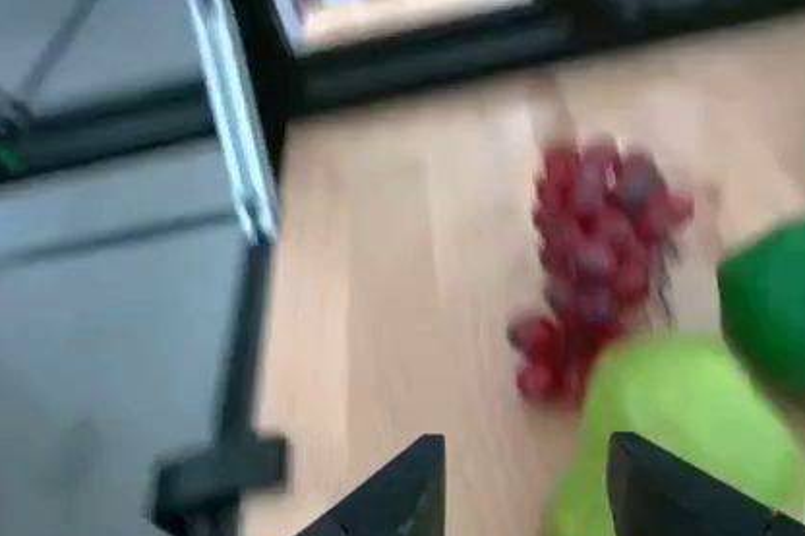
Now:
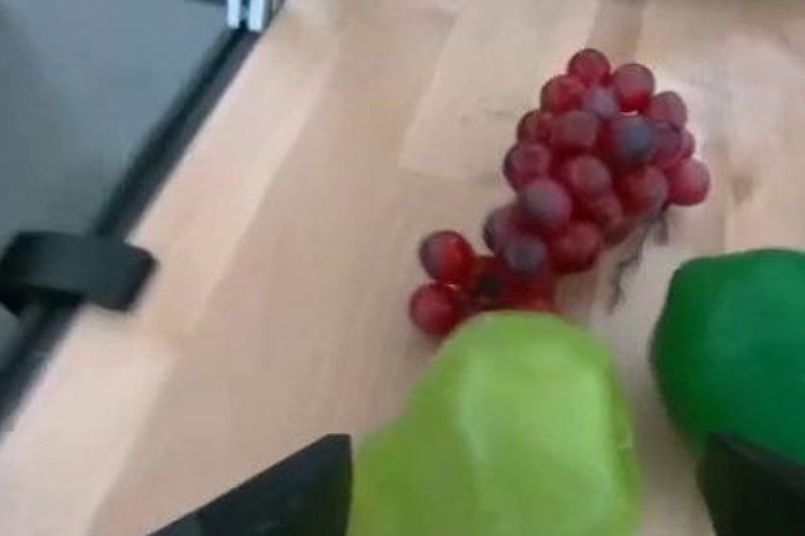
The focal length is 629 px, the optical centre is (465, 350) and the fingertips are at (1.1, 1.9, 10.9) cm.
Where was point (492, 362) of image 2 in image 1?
[641, 378]
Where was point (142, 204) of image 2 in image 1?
[248, 405]
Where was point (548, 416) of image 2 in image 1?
[695, 400]
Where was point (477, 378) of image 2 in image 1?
[636, 393]
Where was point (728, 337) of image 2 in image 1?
[786, 299]
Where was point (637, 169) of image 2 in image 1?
[643, 210]
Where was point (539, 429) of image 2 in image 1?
[691, 412]
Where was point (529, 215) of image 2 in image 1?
[588, 276]
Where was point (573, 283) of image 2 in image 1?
[639, 315]
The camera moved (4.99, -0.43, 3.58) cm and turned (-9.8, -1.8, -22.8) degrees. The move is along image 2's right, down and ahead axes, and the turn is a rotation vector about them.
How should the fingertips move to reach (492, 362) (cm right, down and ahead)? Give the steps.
Match in image 1: (641, 378)
Lens distortion: small
Without the rotation = (641, 378) rotated by (9.8, 1.8, 22.8) degrees = (658, 343)
Shift in x = 658 − 492 = 166 px
Pixels from centre = 658 − 465 = 193 px
Depth = (focal length × move right − pixels from centre × move ahead) / shift = (629 × 4.99 − 193 × 3.58) / 166 = (3138.71 − 690.94) / 166 = 2447.77 / 166 = 14.7 cm
Right of the camera = (x − centre x) × depth / focal length = (492 − 465) × 14.7 / 629 = 0.6 cm
Down from the camera = (y − centre y) × depth / focal length = (362 − 350) × 14.7 / 629 = 0.3 cm
From the fingertips = (right, down, depth) − fingertips = (0.6, 0.3, 14.7) − (1.1, 1.9, 10.9) = (-0.5, -1.6, 3.8) cm
Would the fingertips close on that exact spot? no
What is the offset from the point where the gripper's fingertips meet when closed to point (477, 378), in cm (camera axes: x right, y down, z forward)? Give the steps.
Match in image 1: (636, 393)
Lens distortion: small
Without the rotation = (636, 393) rotated by (9.8, 1.8, 22.8) degrees = (647, 355)
Shift in x = 647 − 477 = 170 px
Pixels from centre = 647 − 465 = 182 px
Depth = (focal length × move right − pixels from centre × move ahead) / shift = (629 × 4.99 − 182 × 3.58) / 170 = (3138.71 − 651.56) / 170 = 2487.15 / 170 = 14.6 cm
Right of the camera = (x − centre x) × depth / focal length = (477 − 465) × 14.6 / 629 = 0.3 cm
Down from the camera = (y − centre y) × depth / focal length = (378 − 350) × 14.6 / 629 = 0.6 cm
From the fingertips = (right, down, depth) − fingertips = (0.3, 0.6, 14.6) − (1.1, 1.9, 10.9) = (-0.8, -1.3, 3.7) cm
Would the fingertips close on that exact spot? no
